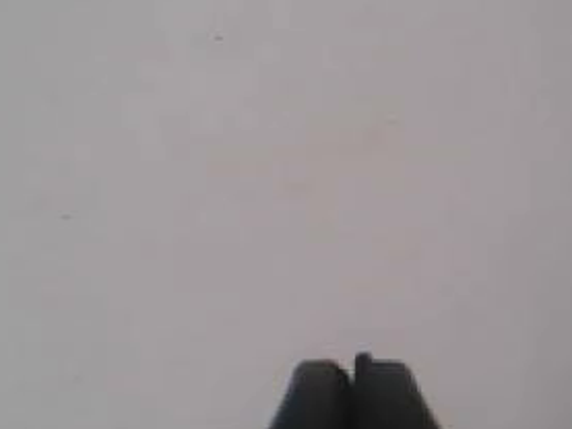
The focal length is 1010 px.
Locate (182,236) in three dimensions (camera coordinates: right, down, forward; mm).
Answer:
(-27, 6, 268)

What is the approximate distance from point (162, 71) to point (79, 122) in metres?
0.029

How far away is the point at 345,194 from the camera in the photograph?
269 mm

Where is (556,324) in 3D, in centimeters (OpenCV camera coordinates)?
(6.4, 2.6, 23.8)

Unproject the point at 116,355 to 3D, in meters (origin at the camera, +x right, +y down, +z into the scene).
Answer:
(-0.041, 0.034, 0.249)

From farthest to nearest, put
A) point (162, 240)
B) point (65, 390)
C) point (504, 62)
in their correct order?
point (504, 62) > point (162, 240) > point (65, 390)

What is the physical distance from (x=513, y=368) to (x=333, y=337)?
0.140 ft

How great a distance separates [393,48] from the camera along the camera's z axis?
0.301 m

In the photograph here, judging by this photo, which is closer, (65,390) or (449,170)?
(65,390)

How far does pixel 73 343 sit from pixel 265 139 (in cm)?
7.7

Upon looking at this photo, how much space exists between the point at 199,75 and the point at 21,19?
0.067 meters

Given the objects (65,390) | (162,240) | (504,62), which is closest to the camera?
(65,390)

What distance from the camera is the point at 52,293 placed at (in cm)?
26.2

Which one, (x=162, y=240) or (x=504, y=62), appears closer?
(x=162, y=240)

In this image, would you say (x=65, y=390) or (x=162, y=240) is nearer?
(x=65, y=390)

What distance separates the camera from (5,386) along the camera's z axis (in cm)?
24.8

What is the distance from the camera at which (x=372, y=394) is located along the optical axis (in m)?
0.106

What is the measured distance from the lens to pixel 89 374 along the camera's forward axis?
24.7cm

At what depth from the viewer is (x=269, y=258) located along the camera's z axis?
0.260 metres

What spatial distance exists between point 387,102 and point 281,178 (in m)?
0.039

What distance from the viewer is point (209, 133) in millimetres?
289

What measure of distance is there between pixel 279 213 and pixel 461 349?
62mm

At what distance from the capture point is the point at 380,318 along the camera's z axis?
24.5cm
